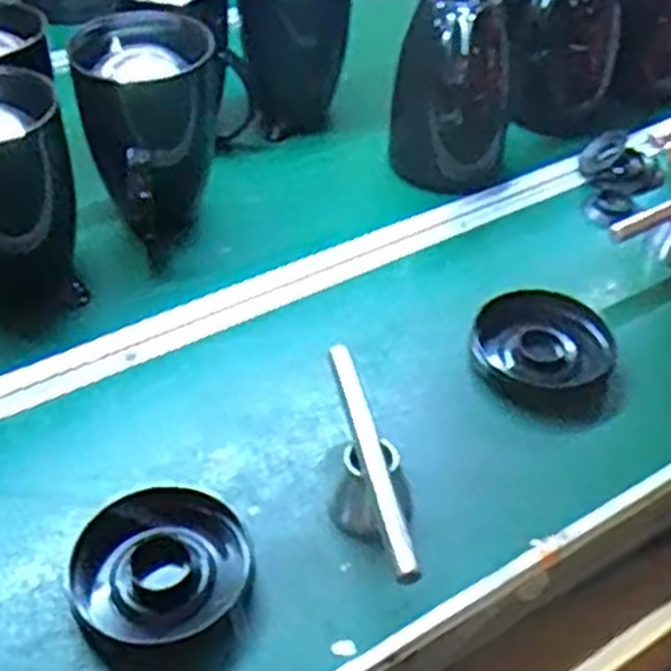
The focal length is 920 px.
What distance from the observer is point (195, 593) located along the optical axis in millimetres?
620

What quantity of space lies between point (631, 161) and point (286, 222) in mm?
389

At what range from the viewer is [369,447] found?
64.8 centimetres

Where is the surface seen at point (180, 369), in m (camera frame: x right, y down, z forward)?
(-0.133, 0.029, 0.794)

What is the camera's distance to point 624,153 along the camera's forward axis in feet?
3.333

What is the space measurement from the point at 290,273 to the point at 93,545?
34.1 cm

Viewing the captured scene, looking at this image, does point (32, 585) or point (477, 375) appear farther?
point (477, 375)

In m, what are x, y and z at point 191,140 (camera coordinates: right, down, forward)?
(-0.139, -0.188, 0.883)

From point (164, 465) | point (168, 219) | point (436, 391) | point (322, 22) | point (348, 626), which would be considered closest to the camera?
point (348, 626)

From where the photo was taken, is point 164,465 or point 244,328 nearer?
point 164,465

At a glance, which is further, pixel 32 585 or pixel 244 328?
pixel 244 328

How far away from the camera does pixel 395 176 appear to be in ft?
3.255

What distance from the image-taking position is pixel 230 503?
26.46 inches

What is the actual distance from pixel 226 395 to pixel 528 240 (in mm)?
366

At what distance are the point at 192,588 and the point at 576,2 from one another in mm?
771

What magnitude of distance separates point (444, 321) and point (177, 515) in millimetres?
314

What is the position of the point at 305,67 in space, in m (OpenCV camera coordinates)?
(-0.037, -0.331, 1.135)

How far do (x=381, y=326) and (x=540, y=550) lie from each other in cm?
25.6

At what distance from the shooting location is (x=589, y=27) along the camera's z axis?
1055mm

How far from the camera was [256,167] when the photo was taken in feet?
3.159

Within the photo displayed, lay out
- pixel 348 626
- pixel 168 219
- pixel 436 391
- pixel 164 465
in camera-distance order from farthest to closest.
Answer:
pixel 168 219, pixel 436 391, pixel 164 465, pixel 348 626

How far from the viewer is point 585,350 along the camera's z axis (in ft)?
2.599

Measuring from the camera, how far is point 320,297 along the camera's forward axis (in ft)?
2.834
